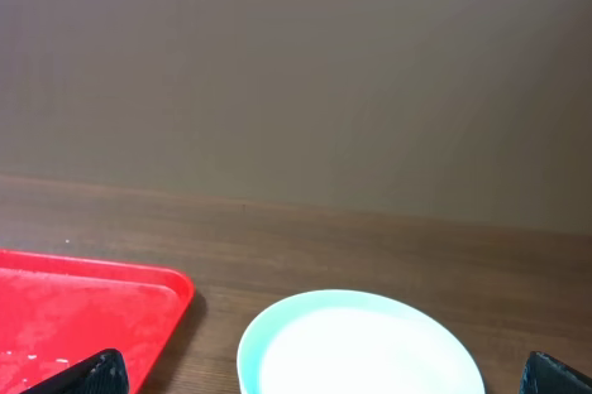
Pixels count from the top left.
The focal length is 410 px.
Compared with the fingertips, the red tray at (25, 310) sits off to the side by 271 mm to the left.
Depth-wise, along the approach, the red tray lies in front of the fingers by 227 mm.
